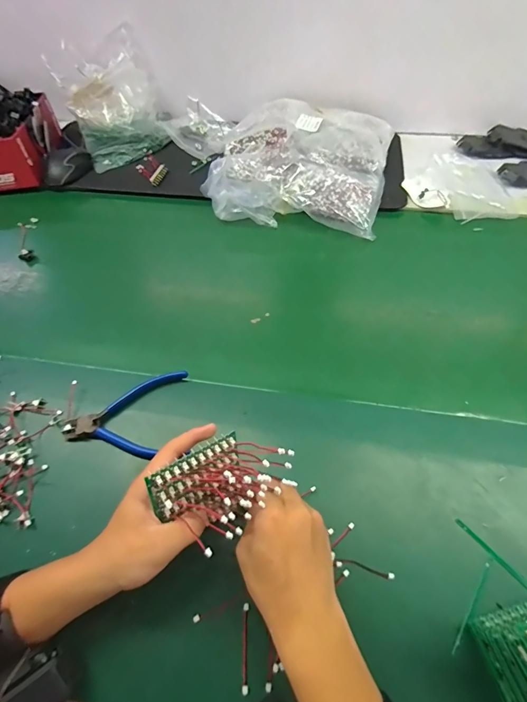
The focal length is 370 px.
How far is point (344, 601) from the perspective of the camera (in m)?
0.318

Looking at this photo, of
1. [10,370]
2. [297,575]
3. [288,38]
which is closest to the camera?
[297,575]

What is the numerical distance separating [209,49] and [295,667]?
41.74 inches

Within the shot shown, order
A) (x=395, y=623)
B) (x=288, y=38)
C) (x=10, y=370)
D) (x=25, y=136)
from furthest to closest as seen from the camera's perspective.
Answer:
(x=288, y=38) → (x=25, y=136) → (x=10, y=370) → (x=395, y=623)

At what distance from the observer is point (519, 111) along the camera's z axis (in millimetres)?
760

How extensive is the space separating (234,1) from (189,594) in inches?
40.23

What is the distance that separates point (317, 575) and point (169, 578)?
0.142 m

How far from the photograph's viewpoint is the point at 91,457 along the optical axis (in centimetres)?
40.5

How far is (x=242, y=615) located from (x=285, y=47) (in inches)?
40.57

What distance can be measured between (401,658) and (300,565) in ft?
0.403

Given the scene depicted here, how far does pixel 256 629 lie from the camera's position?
0.311m

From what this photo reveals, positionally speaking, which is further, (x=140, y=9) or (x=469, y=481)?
(x=140, y=9)

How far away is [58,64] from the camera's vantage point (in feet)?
2.384

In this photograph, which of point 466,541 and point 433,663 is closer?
point 433,663

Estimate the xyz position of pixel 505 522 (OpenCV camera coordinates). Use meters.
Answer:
(0.229, 0.162, 0.348)

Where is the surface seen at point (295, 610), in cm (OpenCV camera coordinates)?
(2.3, 18.9, 26.8)

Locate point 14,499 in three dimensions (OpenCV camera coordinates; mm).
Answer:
(-255, 152, 376)

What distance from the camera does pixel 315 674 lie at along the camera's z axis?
0.251 m

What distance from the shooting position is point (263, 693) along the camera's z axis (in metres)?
0.287

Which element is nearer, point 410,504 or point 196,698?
point 196,698

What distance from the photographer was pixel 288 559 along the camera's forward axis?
0.899ft

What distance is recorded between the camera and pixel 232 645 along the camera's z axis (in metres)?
0.305

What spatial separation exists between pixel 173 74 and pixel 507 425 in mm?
963
